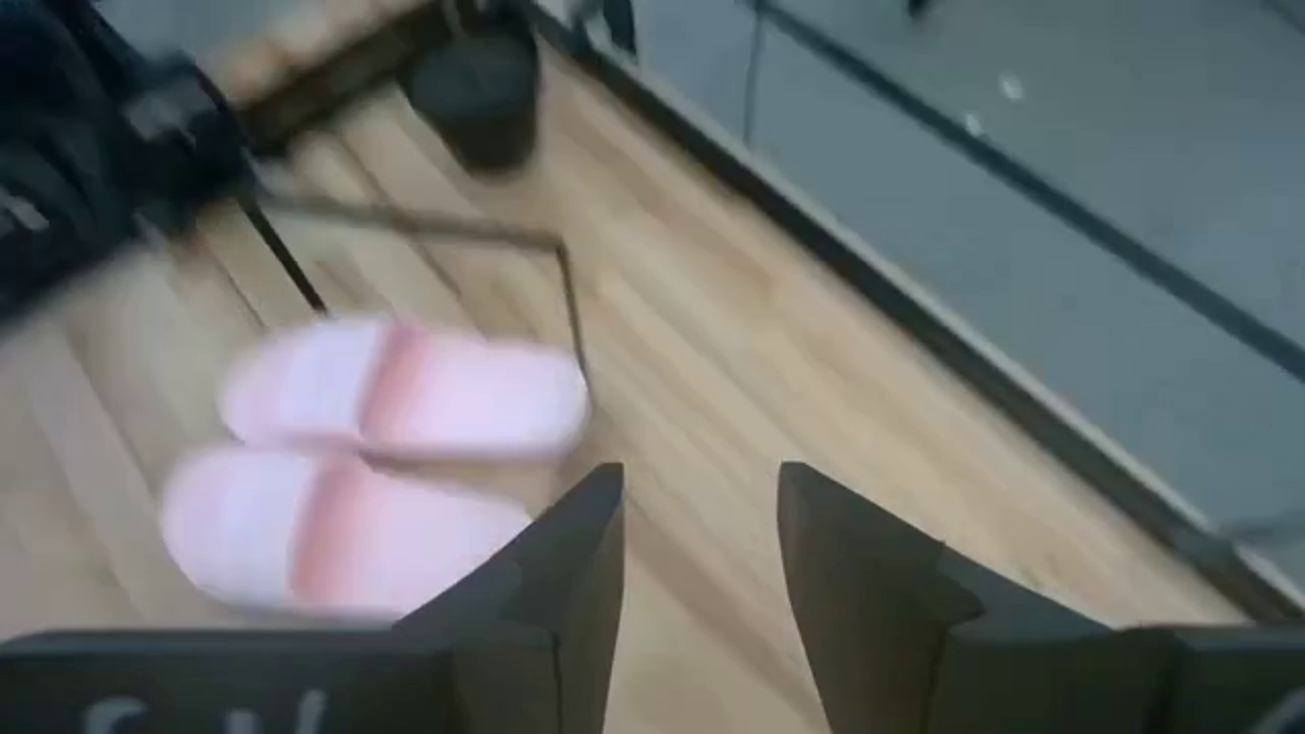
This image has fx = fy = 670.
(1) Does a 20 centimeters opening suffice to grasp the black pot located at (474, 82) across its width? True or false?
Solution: True
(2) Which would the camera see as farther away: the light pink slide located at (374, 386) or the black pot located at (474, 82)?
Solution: The black pot
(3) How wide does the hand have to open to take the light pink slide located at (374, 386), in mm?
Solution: About 89 millimeters
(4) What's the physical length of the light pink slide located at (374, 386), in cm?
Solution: About 25 centimeters
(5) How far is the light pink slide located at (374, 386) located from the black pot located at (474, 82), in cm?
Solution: About 27 centimeters
